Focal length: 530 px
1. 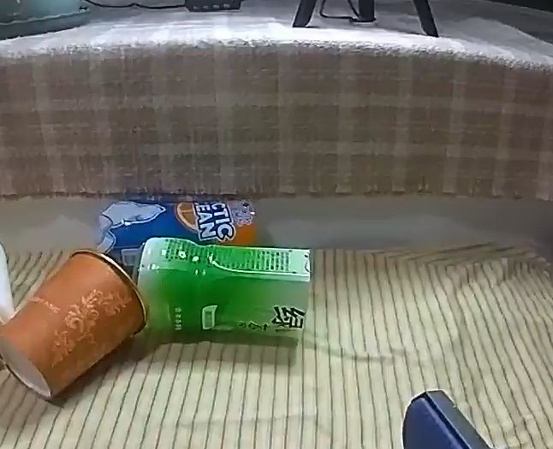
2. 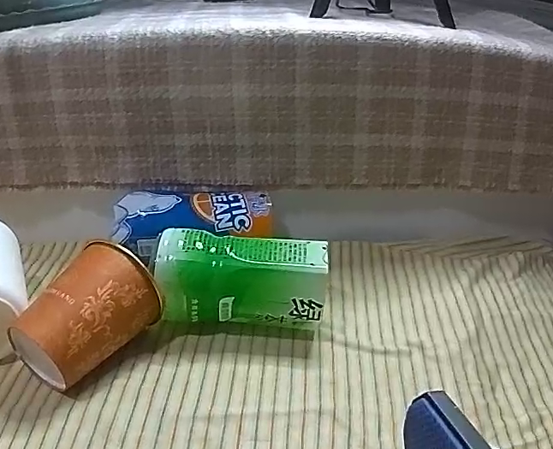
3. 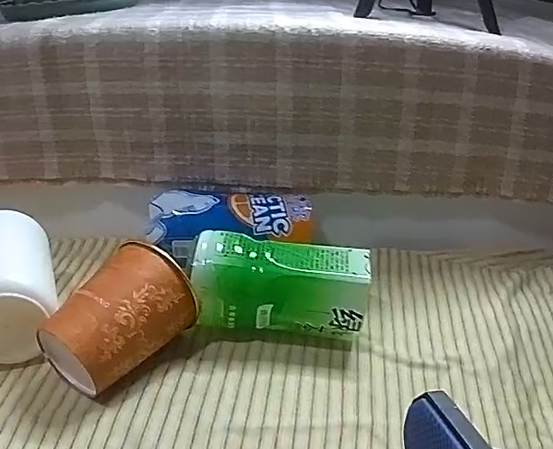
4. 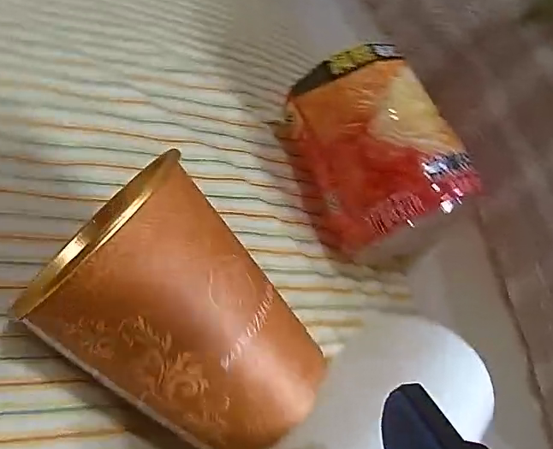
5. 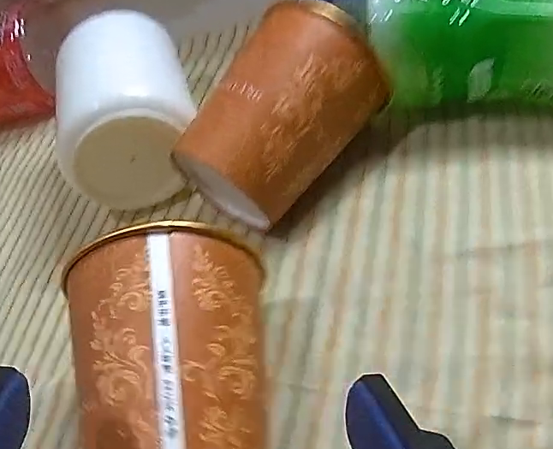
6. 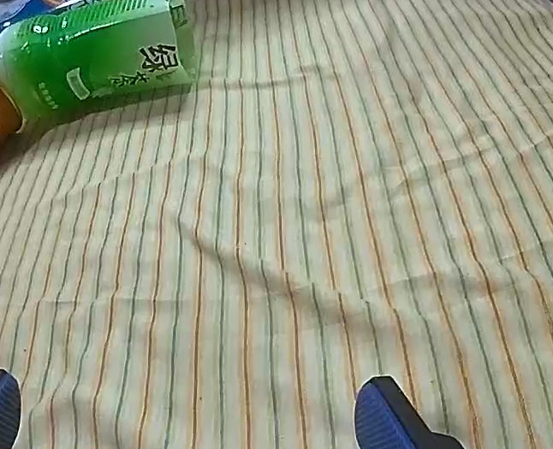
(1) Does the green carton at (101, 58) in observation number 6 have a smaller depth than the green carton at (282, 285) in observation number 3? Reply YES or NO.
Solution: YES.
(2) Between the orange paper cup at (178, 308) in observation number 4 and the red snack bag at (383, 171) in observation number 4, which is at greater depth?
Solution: The red snack bag.
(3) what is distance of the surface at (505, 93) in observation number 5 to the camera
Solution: About 0.221 m.
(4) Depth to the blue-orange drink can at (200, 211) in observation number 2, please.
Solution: About 0.402 m.
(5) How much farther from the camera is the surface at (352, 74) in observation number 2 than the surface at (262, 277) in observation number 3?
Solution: 0.067 m.
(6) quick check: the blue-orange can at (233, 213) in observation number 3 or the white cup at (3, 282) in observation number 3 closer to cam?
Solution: The white cup.
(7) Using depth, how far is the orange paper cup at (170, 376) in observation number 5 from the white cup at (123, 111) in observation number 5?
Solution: About 0.128 m.
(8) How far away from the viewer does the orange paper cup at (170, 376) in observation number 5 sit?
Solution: About 0.133 m.
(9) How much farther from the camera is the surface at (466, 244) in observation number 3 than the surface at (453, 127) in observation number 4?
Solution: 0.159 m.
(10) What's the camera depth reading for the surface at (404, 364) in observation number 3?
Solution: About 0.339 m.
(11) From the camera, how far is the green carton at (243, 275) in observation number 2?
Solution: About 0.342 m.
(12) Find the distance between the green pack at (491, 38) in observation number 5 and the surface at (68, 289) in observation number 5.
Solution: About 0.195 m.
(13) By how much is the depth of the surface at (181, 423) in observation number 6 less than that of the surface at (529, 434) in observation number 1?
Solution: 0.121 m.
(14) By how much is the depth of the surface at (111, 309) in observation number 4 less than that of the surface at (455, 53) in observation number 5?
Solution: 0.085 m.
